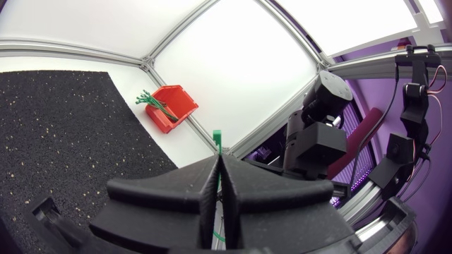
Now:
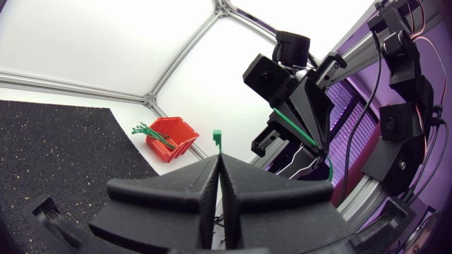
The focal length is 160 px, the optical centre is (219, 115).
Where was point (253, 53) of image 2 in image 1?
[263, 34]
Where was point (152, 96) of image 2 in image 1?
[150, 59]
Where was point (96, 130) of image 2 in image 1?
[95, 99]
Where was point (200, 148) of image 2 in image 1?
[197, 120]
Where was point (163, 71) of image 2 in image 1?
[165, 35]
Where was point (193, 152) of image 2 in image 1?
[189, 123]
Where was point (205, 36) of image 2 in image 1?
[216, 5]
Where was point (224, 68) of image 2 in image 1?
[232, 42]
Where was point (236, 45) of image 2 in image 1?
[248, 21]
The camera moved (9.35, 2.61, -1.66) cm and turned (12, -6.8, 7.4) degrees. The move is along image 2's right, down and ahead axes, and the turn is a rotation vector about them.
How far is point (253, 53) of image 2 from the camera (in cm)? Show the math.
Same point in image 1: (263, 34)
Lens distortion: too large to triangulate
Depth ≈ 81.7 cm
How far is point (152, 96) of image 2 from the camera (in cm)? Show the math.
Same point in image 1: (150, 59)
Lens distortion: too large to triangulate
Depth ≈ 91.9 cm
